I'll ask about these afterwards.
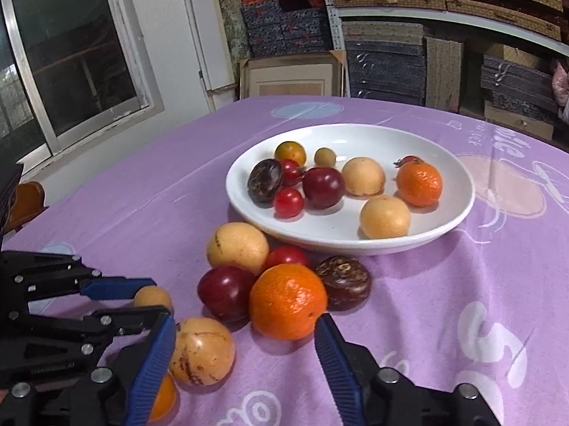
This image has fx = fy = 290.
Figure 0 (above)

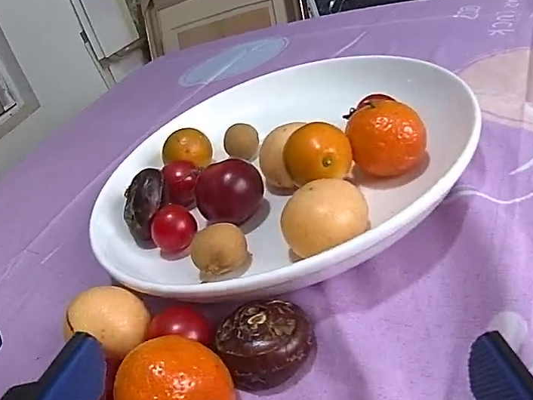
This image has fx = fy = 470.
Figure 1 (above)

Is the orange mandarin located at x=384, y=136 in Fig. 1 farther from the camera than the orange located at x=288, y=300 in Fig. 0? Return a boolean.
True

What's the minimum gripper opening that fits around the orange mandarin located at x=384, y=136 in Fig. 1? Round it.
4 centimeters.

